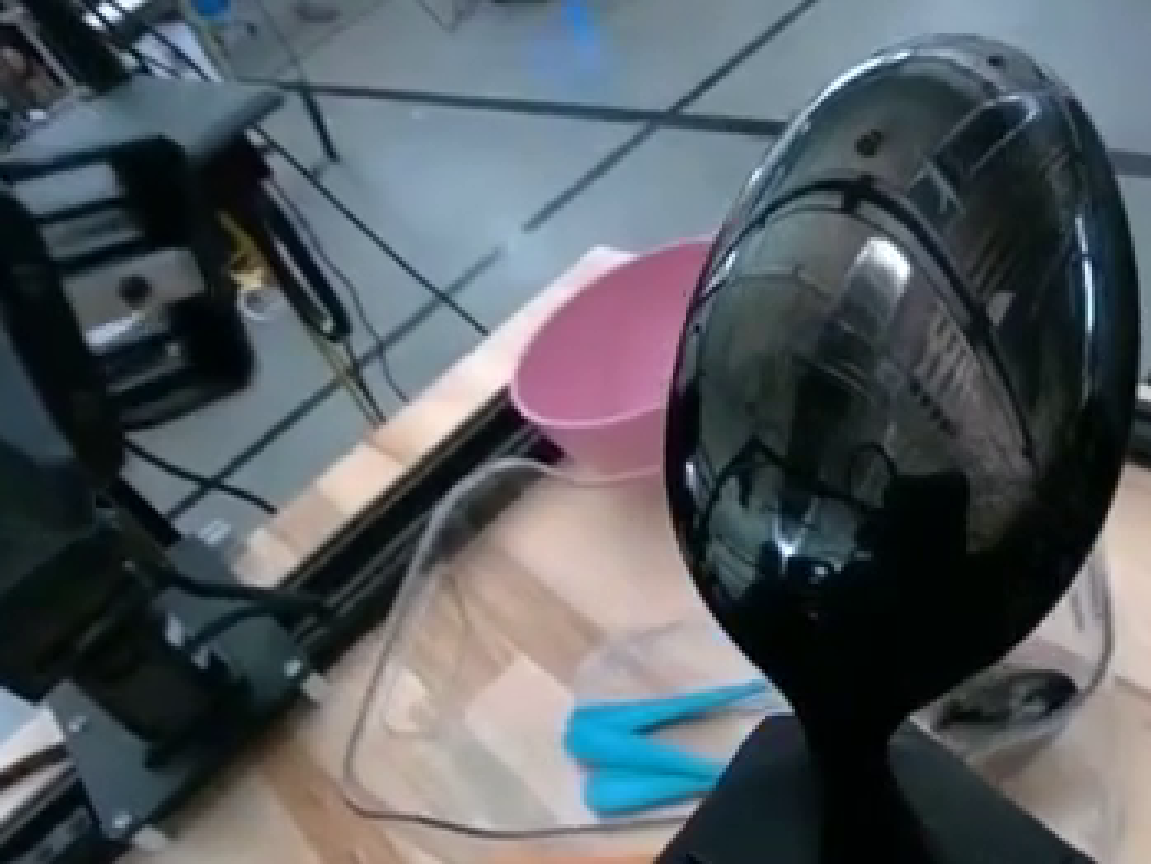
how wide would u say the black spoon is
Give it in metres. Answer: 0.039
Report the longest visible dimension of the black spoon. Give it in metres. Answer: 0.062
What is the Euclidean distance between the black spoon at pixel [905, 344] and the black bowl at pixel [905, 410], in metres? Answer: 0.005
